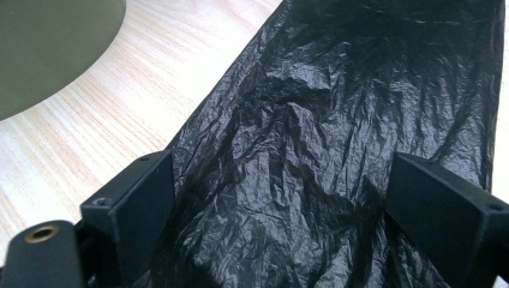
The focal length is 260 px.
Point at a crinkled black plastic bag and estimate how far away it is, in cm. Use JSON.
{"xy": [361, 81], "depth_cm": 13.0}
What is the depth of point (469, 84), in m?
0.13
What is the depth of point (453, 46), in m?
0.14
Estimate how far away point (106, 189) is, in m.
0.06
